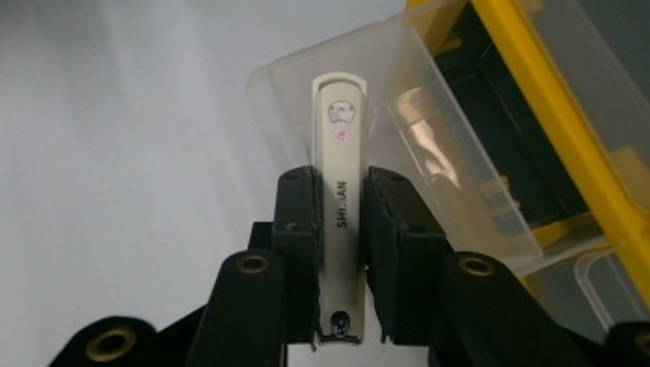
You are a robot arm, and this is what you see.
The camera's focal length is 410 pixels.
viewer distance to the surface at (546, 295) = 0.223 meters
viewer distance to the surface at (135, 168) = 0.257 meters
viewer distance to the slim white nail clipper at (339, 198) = 0.090 meters
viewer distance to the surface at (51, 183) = 0.251 meters
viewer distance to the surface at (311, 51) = 0.172 meters
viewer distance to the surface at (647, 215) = 0.141 meters
